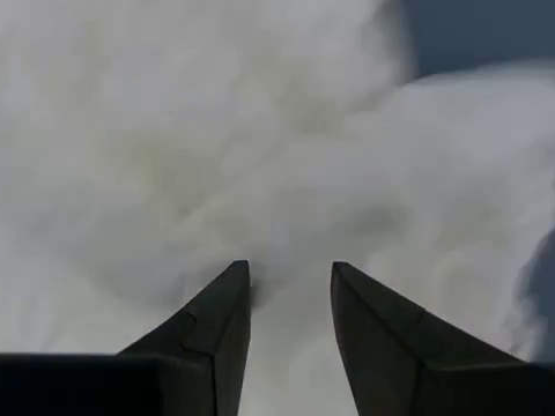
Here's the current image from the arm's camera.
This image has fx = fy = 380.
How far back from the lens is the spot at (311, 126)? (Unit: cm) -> 14.5 cm.
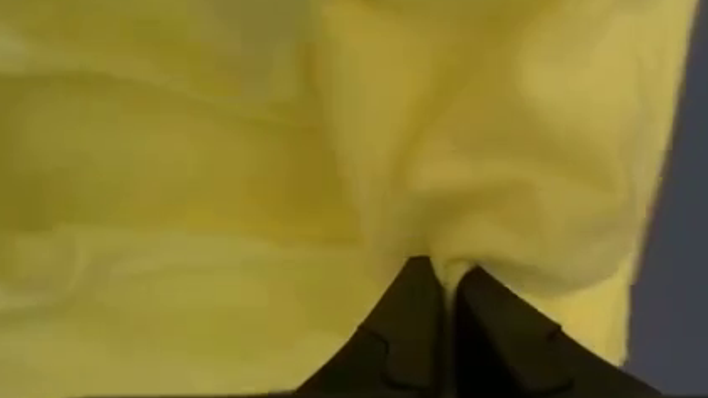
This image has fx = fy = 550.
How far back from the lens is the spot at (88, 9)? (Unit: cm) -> 13.8 cm.
